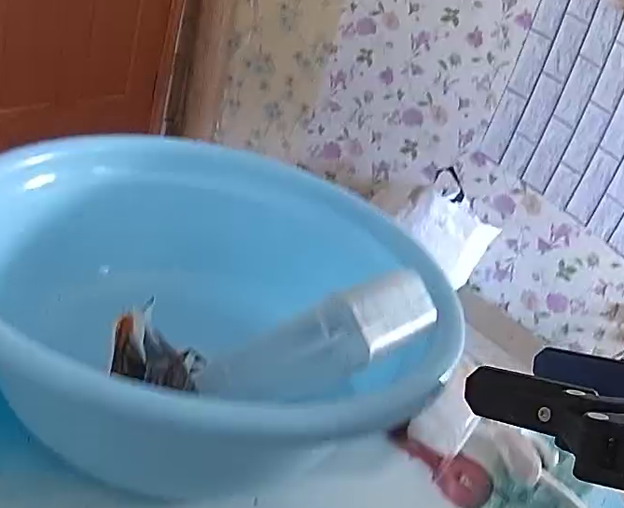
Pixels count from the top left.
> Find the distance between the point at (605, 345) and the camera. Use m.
1.47 meters
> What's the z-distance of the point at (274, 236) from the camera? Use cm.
36 centimeters
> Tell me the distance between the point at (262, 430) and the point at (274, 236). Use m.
0.20 meters
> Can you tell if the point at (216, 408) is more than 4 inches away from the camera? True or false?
True
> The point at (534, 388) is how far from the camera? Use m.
0.18 meters
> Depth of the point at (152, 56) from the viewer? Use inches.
76 inches
